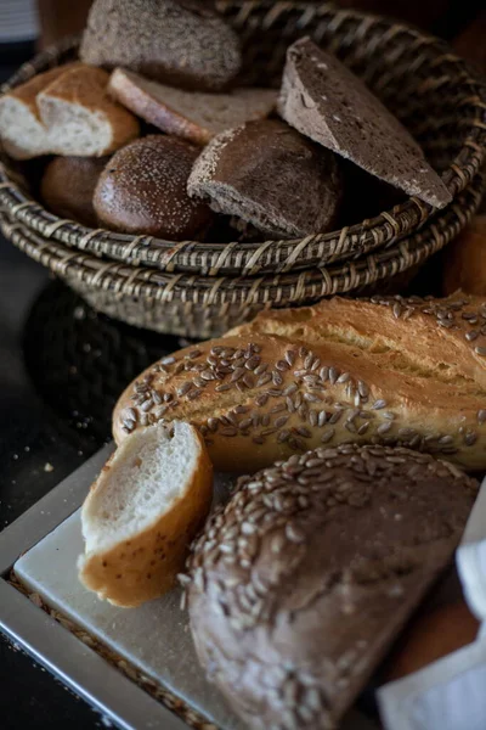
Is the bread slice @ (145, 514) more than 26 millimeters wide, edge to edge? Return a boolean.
True
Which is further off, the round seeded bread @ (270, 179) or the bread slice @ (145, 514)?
round seeded bread
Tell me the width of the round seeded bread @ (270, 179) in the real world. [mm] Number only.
90
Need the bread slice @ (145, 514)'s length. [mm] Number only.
100
